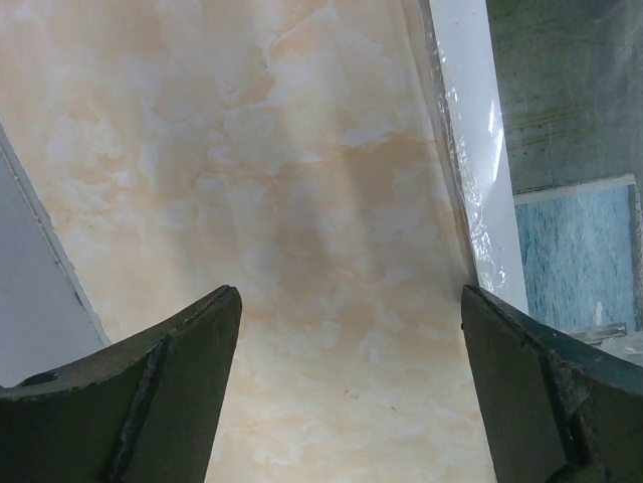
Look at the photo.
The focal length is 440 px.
What's the camera's distance to pixel <303, 339>? Reply in plain English. -> Maybe 17.1 centimeters.
I'd like to know which is nearer the camera: pixel <600, 249> or pixel <243, 204>. Reply in plain English. -> Pixel <600, 249> is nearer.
I need to know: is pixel <633, 138> over 5 centimeters from the camera? Yes or no? -> Yes.
Please determine how far apart pixel <382, 348> and pixel <243, 204> are. Reply in plain English. -> Straight line: 7.4 centimeters.
Depth comparison between pixel <418, 91> and pixel <382, 348>: which is farther? Reply in plain English. -> Pixel <382, 348> is farther.
